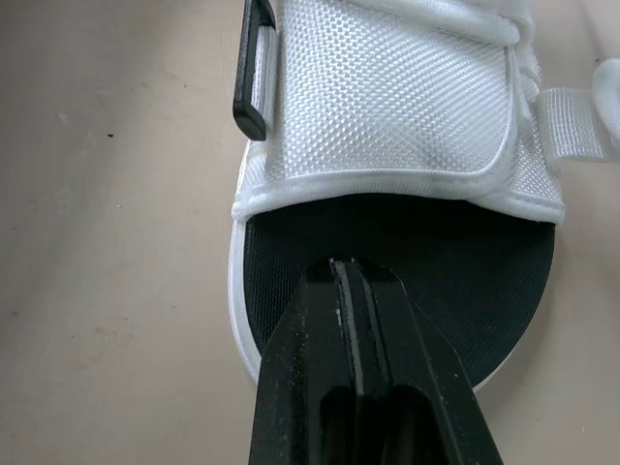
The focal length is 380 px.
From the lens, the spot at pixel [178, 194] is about 13.4 centimetres away.
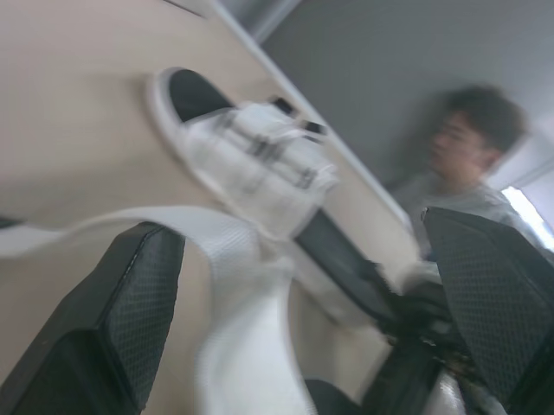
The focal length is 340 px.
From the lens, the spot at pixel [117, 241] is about 7.4 centimetres away.
